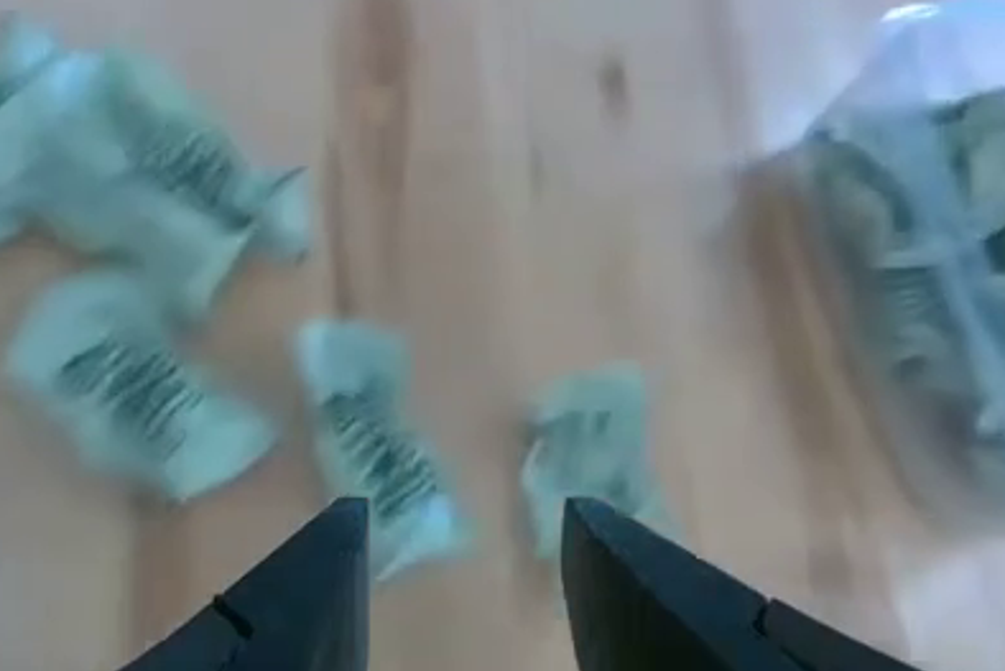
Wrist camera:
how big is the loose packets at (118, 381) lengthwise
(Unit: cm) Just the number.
5.2
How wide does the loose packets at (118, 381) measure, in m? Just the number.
0.026
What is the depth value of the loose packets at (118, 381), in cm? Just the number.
16.2
